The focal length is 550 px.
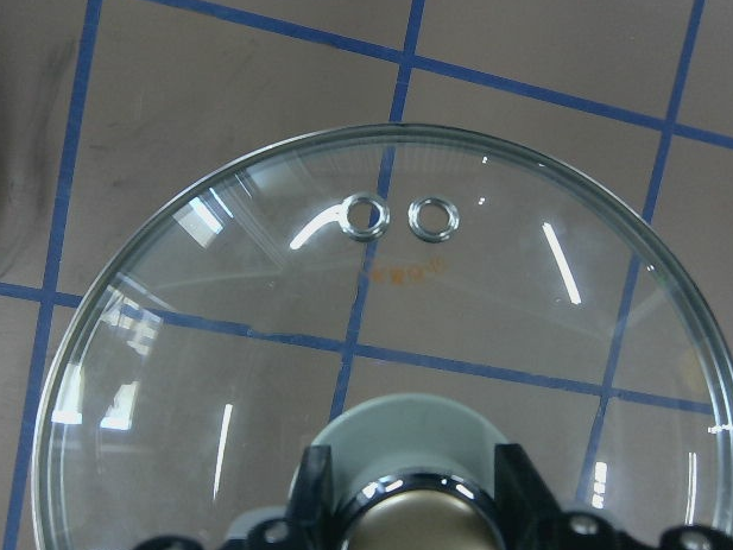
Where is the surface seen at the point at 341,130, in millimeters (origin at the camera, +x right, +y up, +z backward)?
(-9, 51, -194)

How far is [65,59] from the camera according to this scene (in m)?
0.407

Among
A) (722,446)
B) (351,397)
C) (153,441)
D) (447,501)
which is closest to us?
(447,501)

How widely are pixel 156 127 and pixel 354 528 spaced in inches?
14.74

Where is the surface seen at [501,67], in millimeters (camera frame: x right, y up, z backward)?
(111, 171, -447)

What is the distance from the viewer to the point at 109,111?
415 millimetres

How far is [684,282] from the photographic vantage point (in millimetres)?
197

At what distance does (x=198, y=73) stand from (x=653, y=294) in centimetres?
35.9

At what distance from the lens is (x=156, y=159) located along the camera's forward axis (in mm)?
424

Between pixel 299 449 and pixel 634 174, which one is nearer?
pixel 299 449

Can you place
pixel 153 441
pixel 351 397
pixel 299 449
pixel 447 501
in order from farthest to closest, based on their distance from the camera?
pixel 351 397 → pixel 299 449 → pixel 153 441 → pixel 447 501

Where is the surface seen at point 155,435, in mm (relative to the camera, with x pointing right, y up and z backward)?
(-90, -68, -235)

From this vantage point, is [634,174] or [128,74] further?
[634,174]

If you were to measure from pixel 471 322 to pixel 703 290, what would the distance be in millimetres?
224

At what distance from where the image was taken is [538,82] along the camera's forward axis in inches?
17.83

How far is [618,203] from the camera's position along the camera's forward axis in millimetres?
195

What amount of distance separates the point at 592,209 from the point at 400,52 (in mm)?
286

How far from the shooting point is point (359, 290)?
0.448 meters

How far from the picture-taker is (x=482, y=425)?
0.157 m

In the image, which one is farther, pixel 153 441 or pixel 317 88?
pixel 317 88

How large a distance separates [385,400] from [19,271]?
1.241 ft

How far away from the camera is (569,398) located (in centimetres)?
44.1

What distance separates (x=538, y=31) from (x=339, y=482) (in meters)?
0.423
